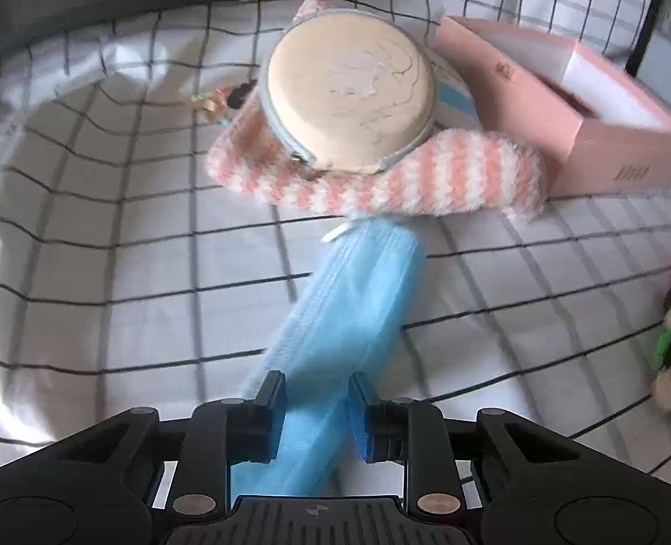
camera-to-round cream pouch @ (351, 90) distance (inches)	8.2
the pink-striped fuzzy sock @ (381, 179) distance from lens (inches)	8.7
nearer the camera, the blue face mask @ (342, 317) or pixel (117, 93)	blue face mask @ (342, 317)
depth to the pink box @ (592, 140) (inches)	9.3
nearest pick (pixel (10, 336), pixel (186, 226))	pixel (10, 336)
